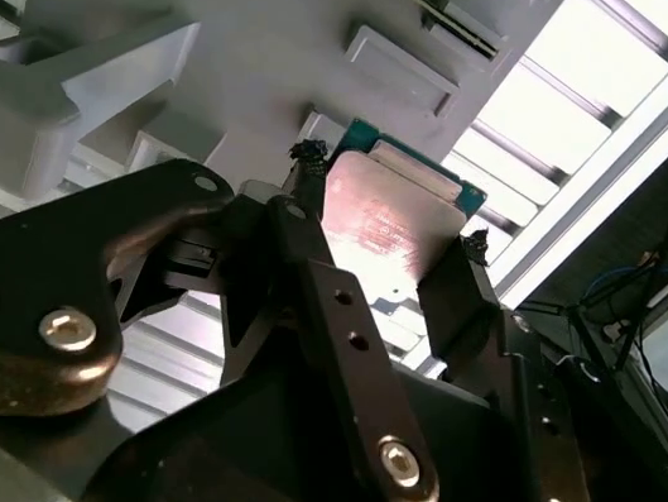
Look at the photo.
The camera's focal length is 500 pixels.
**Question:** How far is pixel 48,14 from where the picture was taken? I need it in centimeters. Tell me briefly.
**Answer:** From where the picture was taken, pixel 48,14 is about 24.7 centimeters away.

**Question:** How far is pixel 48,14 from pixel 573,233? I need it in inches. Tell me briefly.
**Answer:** The distance from pixel 48,14 to pixel 573,233 is 12.1 inches.

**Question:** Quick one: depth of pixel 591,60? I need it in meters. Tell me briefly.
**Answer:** The distance from the camera to pixel 591,60 is 0.247 meters.

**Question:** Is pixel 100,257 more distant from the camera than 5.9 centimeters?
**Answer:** Yes.

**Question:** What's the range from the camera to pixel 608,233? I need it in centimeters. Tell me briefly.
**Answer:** From the lens, pixel 608,233 is about 123.8 centimeters away.

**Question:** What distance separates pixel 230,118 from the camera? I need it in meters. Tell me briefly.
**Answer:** The estimated depth of pixel 230,118 from the camera is 0.268 meters.

